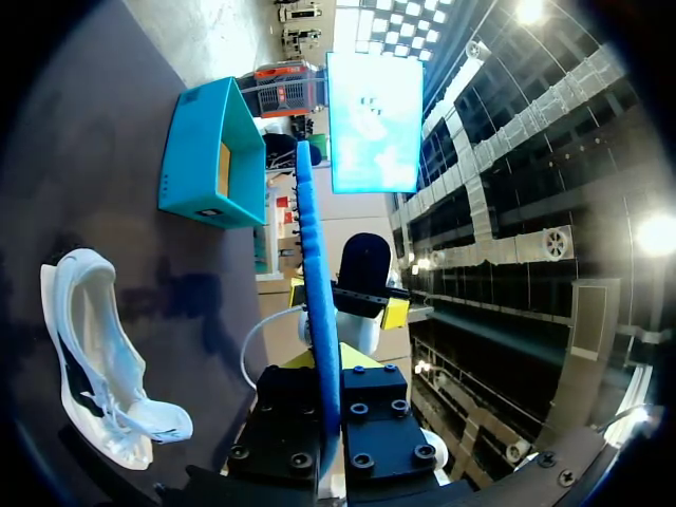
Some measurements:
the point at (421, 250) depth (from camera): 7.11 meters
depth reading for the point at (449, 179): 5.32 meters
distance camera to the point at (363, 268): 0.30 meters
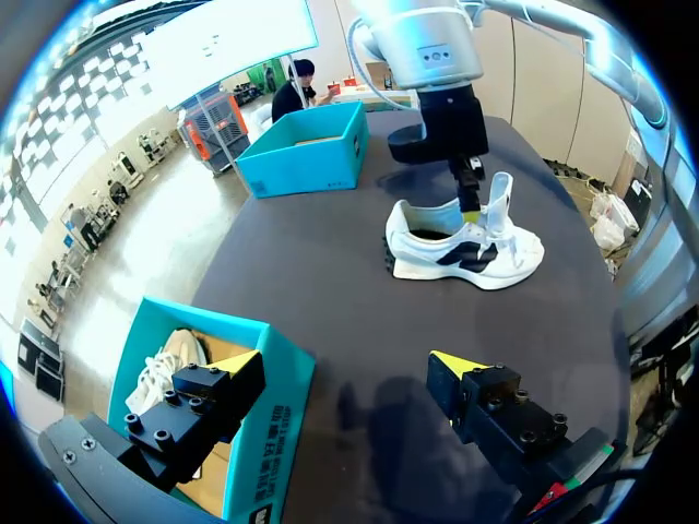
the point at (342, 130) depth (from camera): 0.75 meters
depth reading for the point at (412, 436): 0.24 meters
distance camera to the point at (167, 257): 2.00 meters
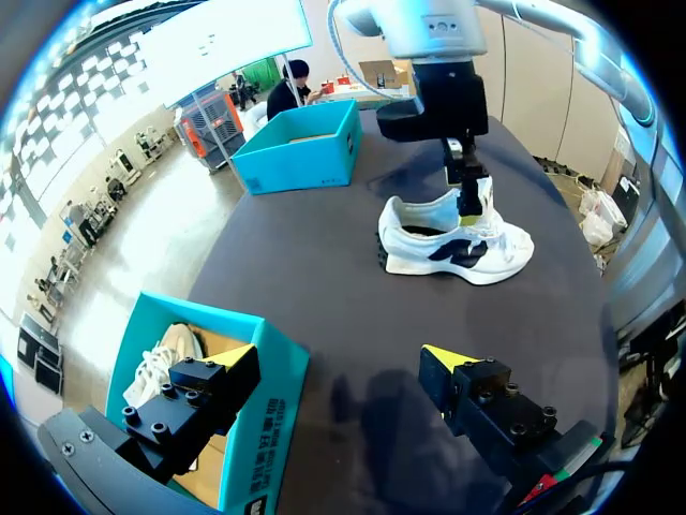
the point at (207, 266) depth (from camera): 0.49 meters
depth reading for the point at (435, 148): 0.60 meters
distance camera to the point at (168, 332): 0.31 meters
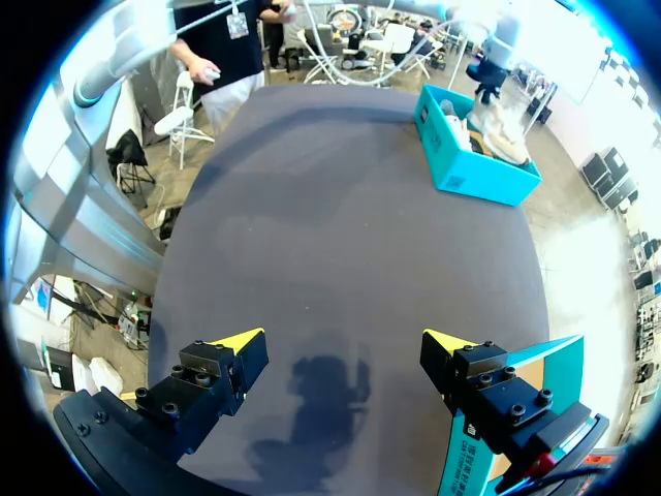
the point at (464, 329) depth (from camera): 0.36 meters
depth reading for the point at (420, 83): 2.52 meters
distance camera to the point at (247, 428): 0.27 meters
